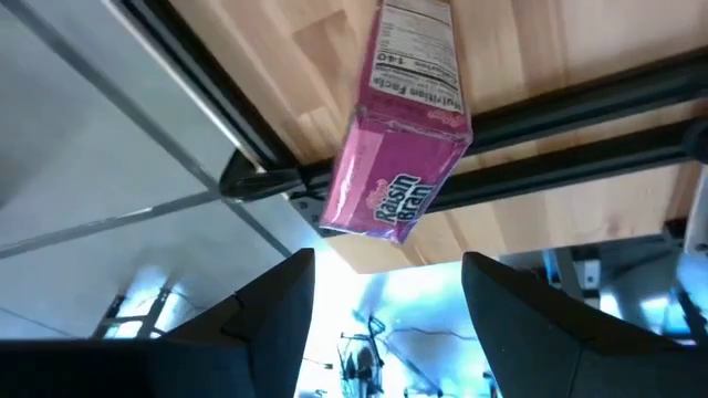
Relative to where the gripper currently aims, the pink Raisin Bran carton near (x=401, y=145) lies 0 centimetres right and 3 centimetres up.
